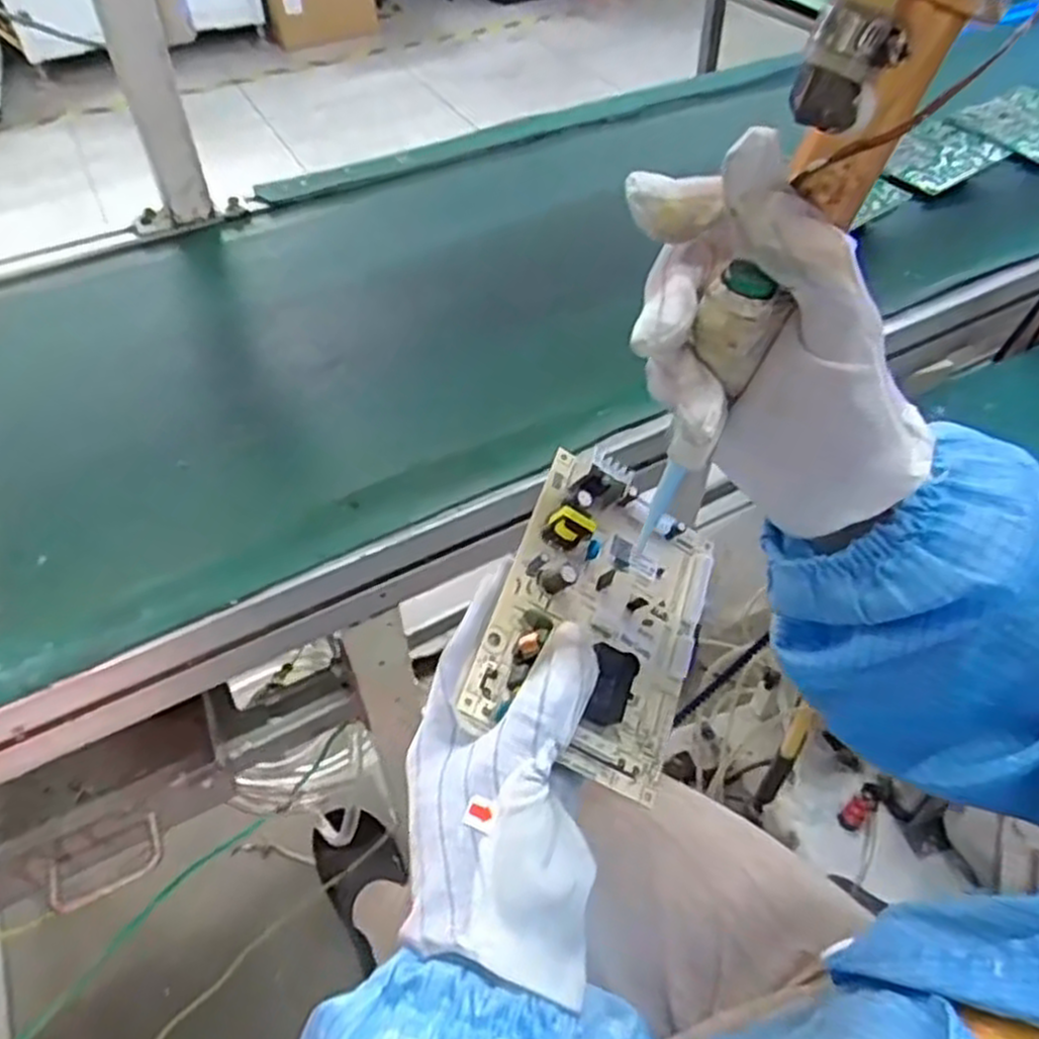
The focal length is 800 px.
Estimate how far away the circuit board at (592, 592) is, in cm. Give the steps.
Edge pixels: (597, 450), (478, 733)
True span: about 14.2 cm
Span in pixels = sqrt((597 - 478)^2 + (733 - 450)^2) = 307 px
Distance from the camera = focal length * true span / span in pixels = 800 * 14.2 / 307 = 37.0 cm
